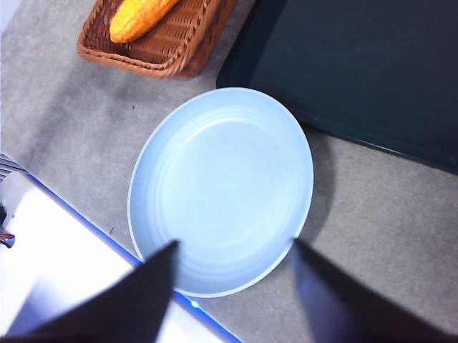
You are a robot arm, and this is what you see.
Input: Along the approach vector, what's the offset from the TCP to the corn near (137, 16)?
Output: 34.0 centimeters
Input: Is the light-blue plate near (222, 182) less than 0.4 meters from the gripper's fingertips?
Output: yep
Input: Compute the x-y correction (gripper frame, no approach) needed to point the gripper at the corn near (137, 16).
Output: 12.0 centimeters left / 10.5 centimeters up
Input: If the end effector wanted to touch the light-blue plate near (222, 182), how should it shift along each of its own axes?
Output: 1.3 centimeters left / 5.6 centimeters down / 19.3 centimeters forward
